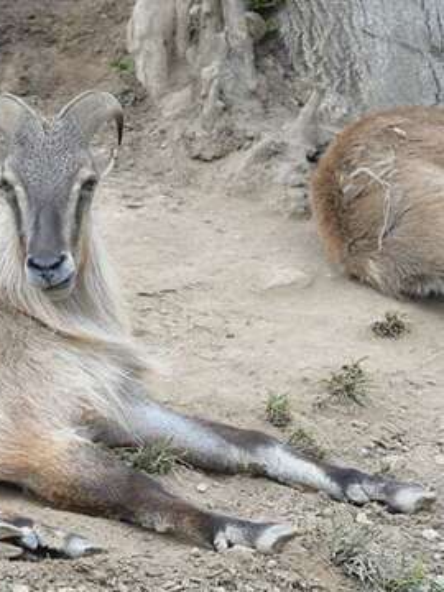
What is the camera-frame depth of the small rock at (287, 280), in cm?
1678.1
